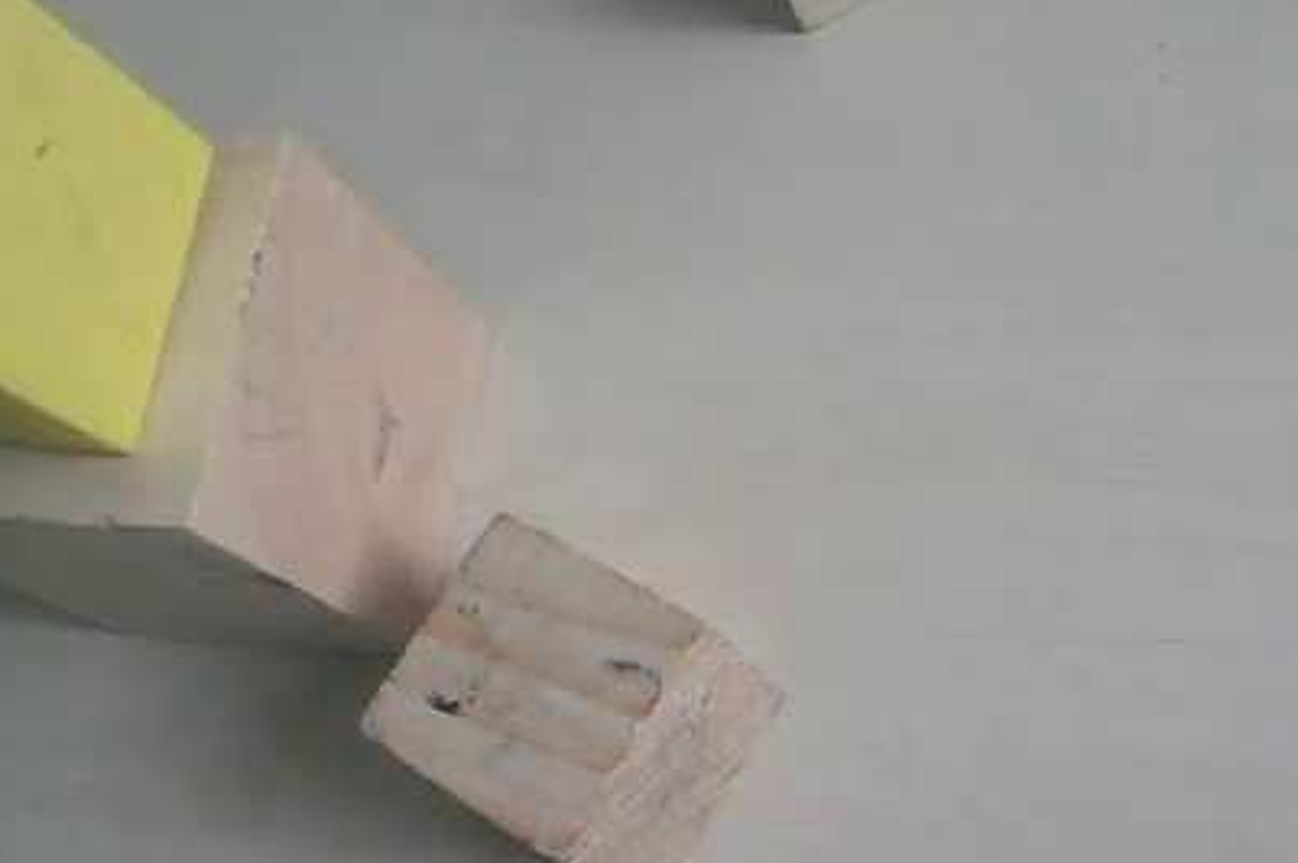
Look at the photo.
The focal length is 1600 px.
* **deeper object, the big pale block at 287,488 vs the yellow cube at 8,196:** big pale block
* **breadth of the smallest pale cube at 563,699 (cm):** 6.5
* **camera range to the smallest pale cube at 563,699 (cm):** 28.6
